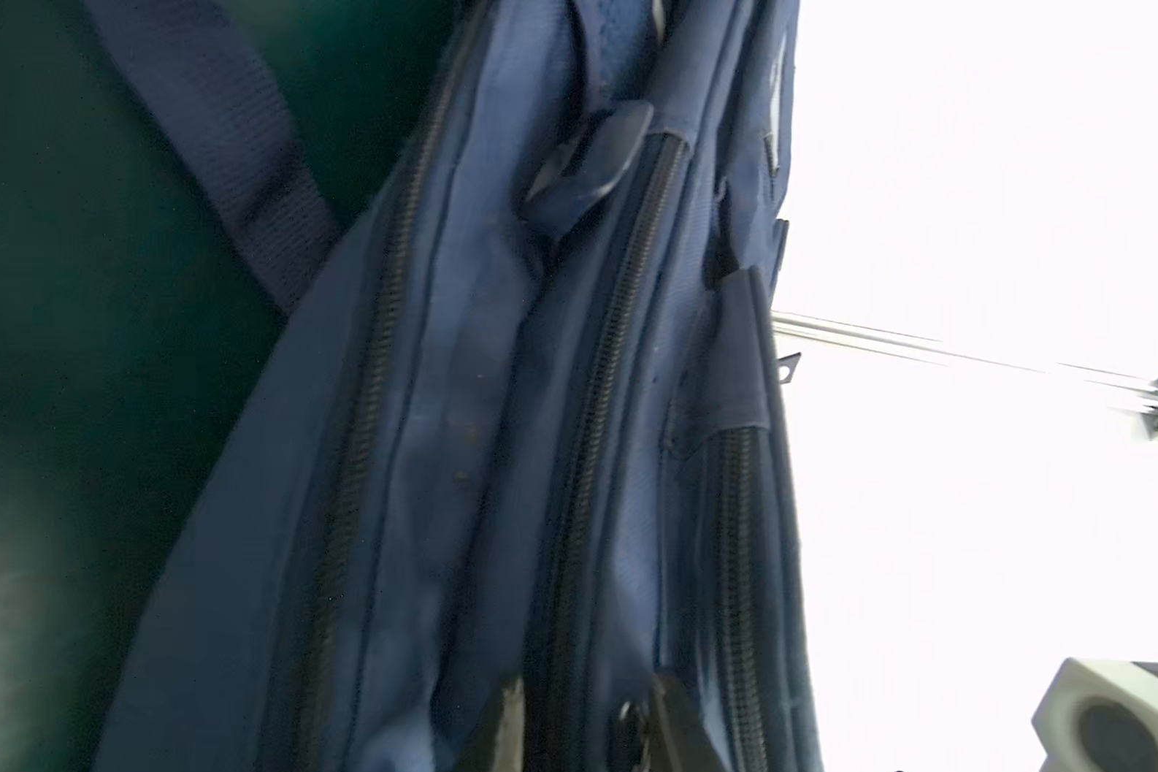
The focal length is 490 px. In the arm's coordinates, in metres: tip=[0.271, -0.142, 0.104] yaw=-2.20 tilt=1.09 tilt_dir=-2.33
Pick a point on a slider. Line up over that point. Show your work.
Slider: at (627, 746)
Where the gripper would land: (589, 704)
Gap right in the picture ≈ -0.002 m
Gap up in the picture ≈ -0.002 m
Picture right, in the arm's axes = (cos(yaw), sin(yaw)) = (cos(-2.20), sin(-2.20)) = (-0.589, -0.808)
Picture up, in the arm's axes = (-sin(yaw), cos(yaw)) = (0.808, -0.589)
Move = gap right · picture right + gap up · picture up = -0.002 · (-0.589, -0.808) + (-0.002) · (0.808, -0.589) = (0.000, 0.003) m
New position = tip + move = (0.271, -0.142) + (0.000, 0.003) = (0.271, -0.139) m
Length of the move = √(0.000² + 0.003²) = 0.003 m
Already lined up (within 0.02 m)? 0.003 < 0.02, so yes
